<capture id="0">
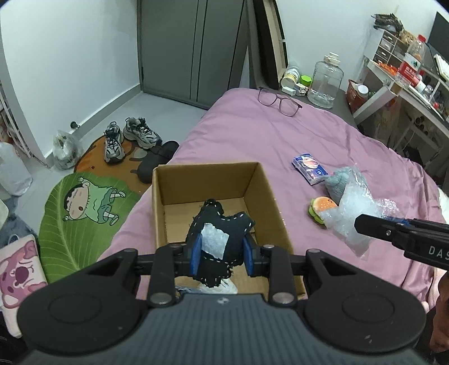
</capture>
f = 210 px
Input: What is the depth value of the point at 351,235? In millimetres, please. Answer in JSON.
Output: {"result_mm": 166}
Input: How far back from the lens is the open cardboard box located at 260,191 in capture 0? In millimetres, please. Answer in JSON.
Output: {"result_mm": 304}
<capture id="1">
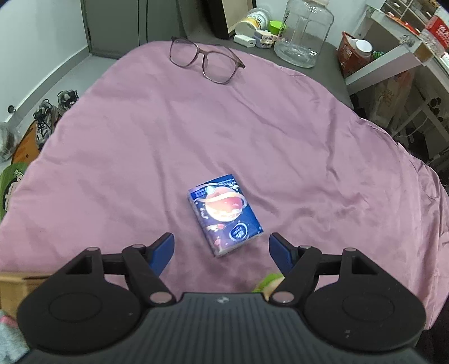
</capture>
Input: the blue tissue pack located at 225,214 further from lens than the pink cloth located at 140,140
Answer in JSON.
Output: {"result": false}
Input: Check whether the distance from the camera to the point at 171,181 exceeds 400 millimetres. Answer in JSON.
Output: {"result": false}
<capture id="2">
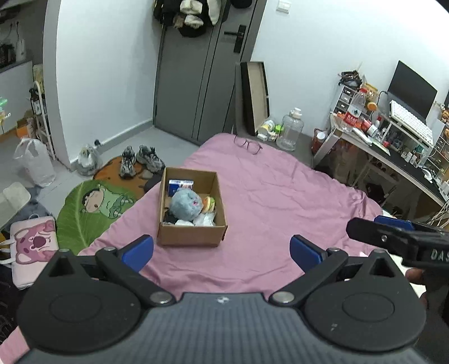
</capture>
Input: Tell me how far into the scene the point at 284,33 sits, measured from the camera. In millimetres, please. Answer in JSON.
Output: {"result_mm": 995}
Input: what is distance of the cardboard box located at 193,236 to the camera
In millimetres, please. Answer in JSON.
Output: {"result_mm": 479}
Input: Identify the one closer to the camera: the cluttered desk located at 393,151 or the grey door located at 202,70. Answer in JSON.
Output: {"result": "cluttered desk"}
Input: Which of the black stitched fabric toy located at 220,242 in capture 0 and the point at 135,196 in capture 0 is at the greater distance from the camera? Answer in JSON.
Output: {"result": "point at 135,196 in capture 0"}
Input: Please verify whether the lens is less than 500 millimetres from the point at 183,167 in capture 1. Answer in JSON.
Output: {"result": true}
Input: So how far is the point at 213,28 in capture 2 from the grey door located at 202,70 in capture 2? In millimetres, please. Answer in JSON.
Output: {"result_mm": 342}
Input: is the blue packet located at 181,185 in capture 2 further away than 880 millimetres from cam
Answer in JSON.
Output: {"result": false}
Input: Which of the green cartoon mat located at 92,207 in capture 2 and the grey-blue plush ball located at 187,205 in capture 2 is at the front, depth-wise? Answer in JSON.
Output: {"result": "grey-blue plush ball"}
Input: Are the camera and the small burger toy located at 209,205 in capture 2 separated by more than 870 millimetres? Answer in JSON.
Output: {"result": false}
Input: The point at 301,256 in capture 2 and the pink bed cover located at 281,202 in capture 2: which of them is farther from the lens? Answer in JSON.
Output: {"result": "pink bed cover located at 281,202 in capture 2"}
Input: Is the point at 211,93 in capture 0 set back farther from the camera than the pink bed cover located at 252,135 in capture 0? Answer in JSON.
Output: {"result": true}
